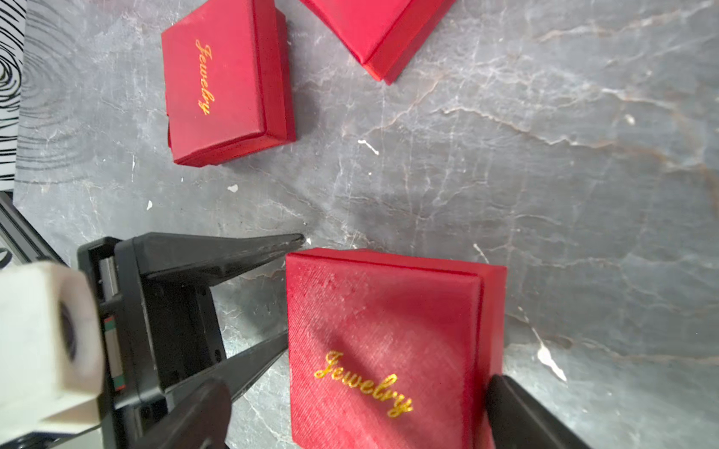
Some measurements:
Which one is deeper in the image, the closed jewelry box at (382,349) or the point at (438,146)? It's the point at (438,146).
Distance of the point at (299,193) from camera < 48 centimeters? yep
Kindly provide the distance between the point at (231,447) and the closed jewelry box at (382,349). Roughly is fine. I'd say 0.21 meters.
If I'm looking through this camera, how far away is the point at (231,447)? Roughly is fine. Somewhere near 0.23 meters.
